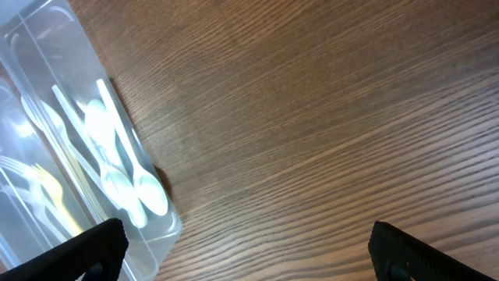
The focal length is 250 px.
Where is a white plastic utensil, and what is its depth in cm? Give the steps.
Pixel: (150, 190)
Endpoints: (97, 86), (161, 214)
Size in the image = sqrt((161 - 97)^2 + (214 - 86)^2) = 143 px
Real size ≈ 16.4 cm
Distance from the camera = focal length * real size / size in the image = 250 * 16.4 / 143 = 28.7 cm
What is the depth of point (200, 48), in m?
0.241
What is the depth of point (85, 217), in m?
0.337
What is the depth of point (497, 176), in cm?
21.5
